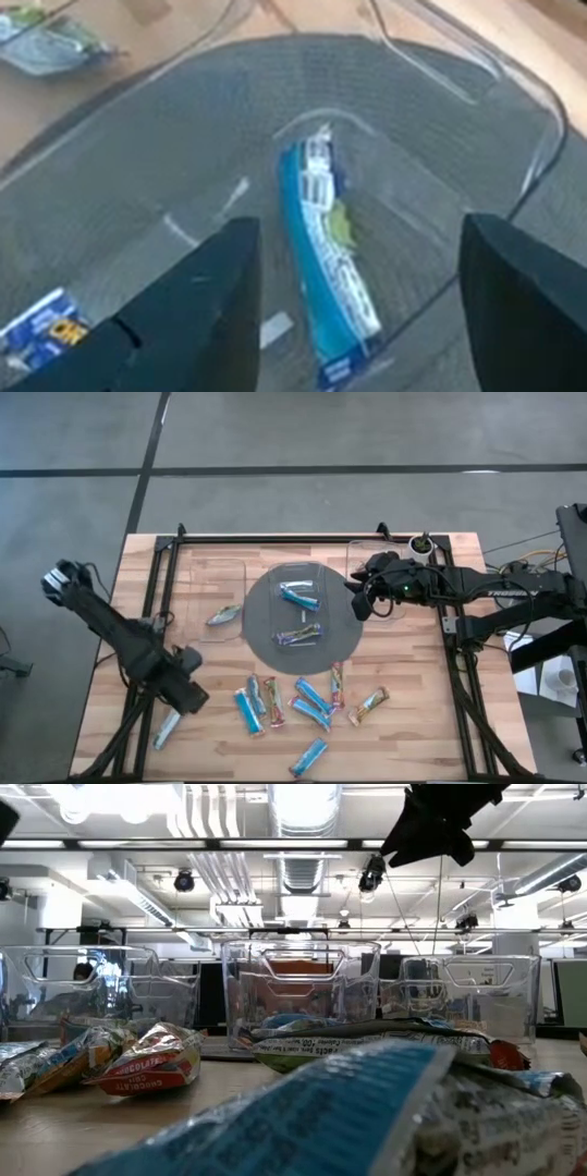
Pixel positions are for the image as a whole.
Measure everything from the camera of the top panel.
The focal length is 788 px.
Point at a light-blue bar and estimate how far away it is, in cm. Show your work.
Position in the image: (325, 253)
Edges: (302, 140), (355, 372)
Apparent size = sqrt((355 - 302)**2 + (372 - 140)**2) = 238 px
Real size ~ 11.4 cm
Depth = focal length * real size / apparent size = 788 * 11.4 / 238 = 37.7 cm
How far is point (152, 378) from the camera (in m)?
0.064
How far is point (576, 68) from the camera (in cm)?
43.3
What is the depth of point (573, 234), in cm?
37.3
